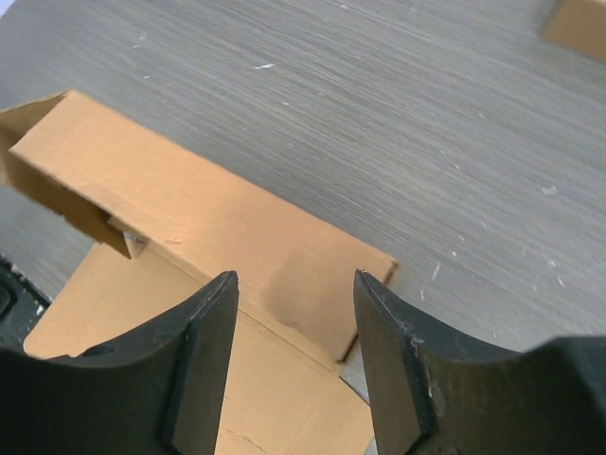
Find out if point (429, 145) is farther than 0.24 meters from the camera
Yes.
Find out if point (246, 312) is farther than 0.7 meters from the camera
No.
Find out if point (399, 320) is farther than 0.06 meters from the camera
Yes.
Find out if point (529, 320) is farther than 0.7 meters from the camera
No.
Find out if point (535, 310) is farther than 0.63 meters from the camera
No.
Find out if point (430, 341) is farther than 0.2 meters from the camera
No.
